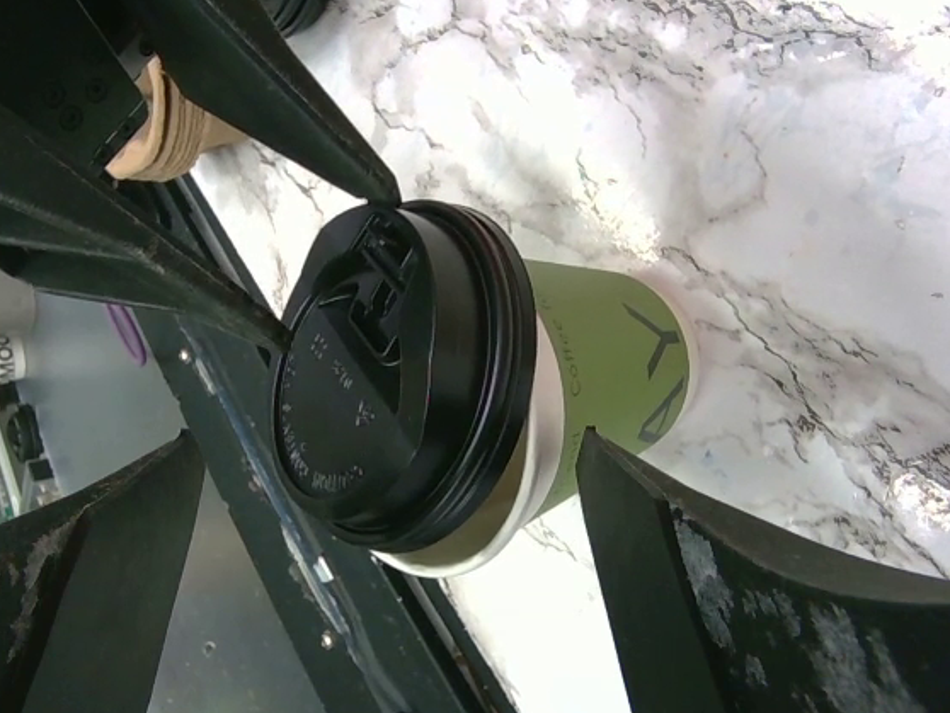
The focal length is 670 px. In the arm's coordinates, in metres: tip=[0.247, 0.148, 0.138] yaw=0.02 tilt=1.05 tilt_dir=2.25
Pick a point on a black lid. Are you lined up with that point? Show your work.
Black lid: at (404, 373)
Going straight down, the gripper lands at: (387, 456)
Offset right in the picture ≈ 0.004 m
Offset up in the picture ≈ 0.019 m
Picture right, in the arm's axes = (cos(yaw), sin(yaw)) = (cos(0.02), sin(0.02)) = (1.000, 0.020)
Picture up, in the arm's axes = (-sin(yaw), cos(yaw)) = (-0.020, 1.000)
Move = offset right · picture right + offset up · picture up = 0.004 · (1.000, 0.020) + 0.019 · (-0.020, 1.000) = (0.004, 0.019) m
Target = tip + move = (0.247, 0.148) + (0.004, 0.019) = (0.251, 0.167) m
Length of the move = √(0.004² + 0.019²) = 0.019 m
Lined up (within 0.02 m)? 0.019 < 0.02, so yes
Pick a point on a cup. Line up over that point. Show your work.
Cup: at (446, 373)
Going straight down, the gripper lands at: (387, 456)
Offset right in the picture ≈ 0.016 m
Offset up in the picture ≈ 0.020 m
Picture right, in the arm's axes = (cos(yaw), sin(yaw)) = (cos(0.02), sin(0.02)) = (1.000, 0.020)
Picture up, in the arm's axes = (-sin(yaw), cos(yaw)) = (-0.020, 1.000)
Move = offset right · picture right + offset up · picture up = 0.016 · (1.000, 0.020) + 0.020 · (-0.020, 1.000) = (0.016, 0.020) m
Target = tip + move = (0.247, 0.148) + (0.016, 0.020) = (0.263, 0.168) m
Length of the move = √(0.016² + 0.020²) = 0.026 m
Lined up before moving (within 0.02 m)? 0.026 ≥ 0.02, so no
